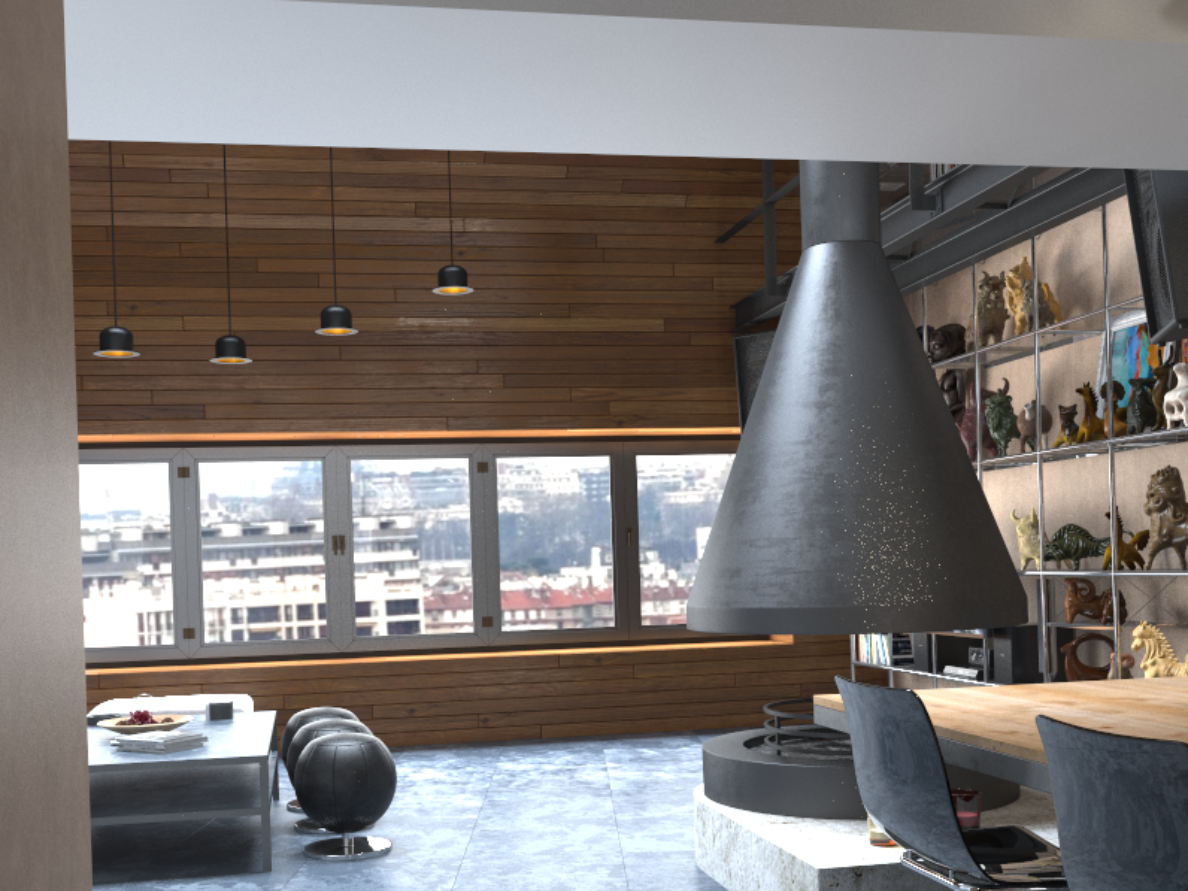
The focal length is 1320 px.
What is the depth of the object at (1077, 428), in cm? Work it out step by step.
Edge pixels: (1057, 436), (1106, 436)
Actual size ~ 23.0 cm
Apparent size = 1106 - 1057 = 49 px
Distance from the camera = focal length * actual size / apparent size = 1320 * 23.0 / 49 = 619.6 cm
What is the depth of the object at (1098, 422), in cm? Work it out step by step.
Edge pixels: (1087, 382), (1087, 442)
Actual size ~ 27.0 cm
Apparent size = 442 - 382 = 60 px
Distance from the camera = focal length * actual size / apparent size = 1320 * 27.0 / 60 = 594.0 cm
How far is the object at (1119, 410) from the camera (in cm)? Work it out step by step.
Edge pixels: (1113, 381), (1117, 437)
Actual size ~ 24.8 cm
Apparent size = sqrt((1117 - 1113)**2 + (437 - 381)**2) = 56 px
Distance from the camera = focal length * actual size / apparent size = 1320 * 24.8 / 56 = 584.6 cm
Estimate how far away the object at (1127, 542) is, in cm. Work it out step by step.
Edge pixels: (1117, 507), (1117, 568)
Actual size ~ 27.2 cm
Apparent size = 568 - 507 = 61 px
Distance from the camera = focal length * actual size / apparent size = 1320 * 27.2 / 61 = 588.6 cm
